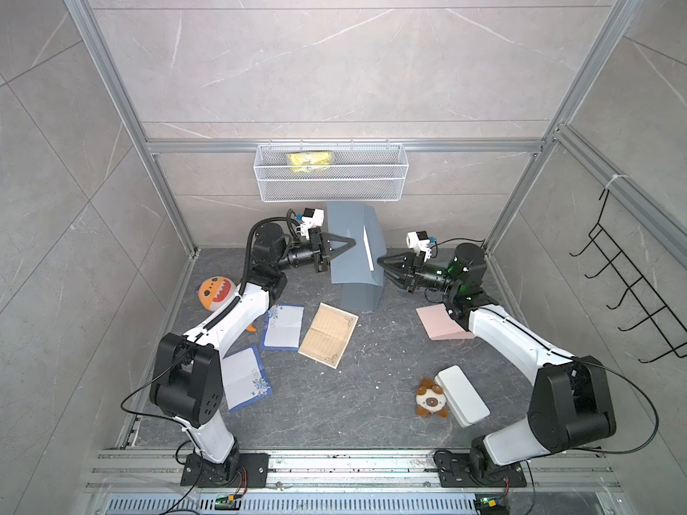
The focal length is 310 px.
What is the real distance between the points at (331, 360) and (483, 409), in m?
0.418
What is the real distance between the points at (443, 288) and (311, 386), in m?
0.459
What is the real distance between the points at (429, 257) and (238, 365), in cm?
62.1
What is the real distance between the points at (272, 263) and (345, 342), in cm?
44.6
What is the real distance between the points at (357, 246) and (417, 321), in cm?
43.8
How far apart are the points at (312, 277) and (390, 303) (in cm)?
29.1
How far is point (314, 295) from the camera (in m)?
1.093
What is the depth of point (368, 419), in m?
0.831
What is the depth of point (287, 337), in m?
0.981
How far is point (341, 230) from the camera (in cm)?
73.3
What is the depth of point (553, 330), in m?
0.955
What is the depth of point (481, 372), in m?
0.914
